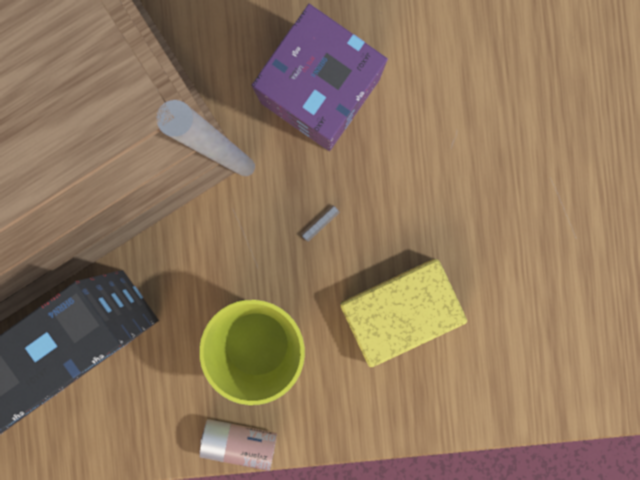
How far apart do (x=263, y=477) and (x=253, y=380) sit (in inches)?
34.77

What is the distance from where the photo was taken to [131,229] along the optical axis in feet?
4.442

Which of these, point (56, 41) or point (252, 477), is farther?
point (252, 477)

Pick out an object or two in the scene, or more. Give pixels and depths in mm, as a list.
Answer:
- box (319, 77): 1179 mm

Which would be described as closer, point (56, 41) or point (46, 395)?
point (56, 41)

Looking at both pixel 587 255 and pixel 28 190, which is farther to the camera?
pixel 587 255

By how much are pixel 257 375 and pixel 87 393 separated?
14.8 cm

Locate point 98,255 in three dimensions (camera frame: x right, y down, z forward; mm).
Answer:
(-189, 13, 1354)

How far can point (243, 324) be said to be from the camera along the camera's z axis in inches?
53.69

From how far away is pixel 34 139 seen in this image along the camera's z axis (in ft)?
2.365

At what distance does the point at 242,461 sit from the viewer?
1.341 meters

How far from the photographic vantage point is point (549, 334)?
4.486 feet

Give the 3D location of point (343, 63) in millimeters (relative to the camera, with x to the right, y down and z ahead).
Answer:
(17, -131, 1179)

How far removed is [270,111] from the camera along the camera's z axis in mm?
1366

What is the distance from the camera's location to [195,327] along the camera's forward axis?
1.368 meters

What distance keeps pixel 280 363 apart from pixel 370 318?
0.303ft

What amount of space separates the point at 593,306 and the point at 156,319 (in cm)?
37.6

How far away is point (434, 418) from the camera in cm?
136.8
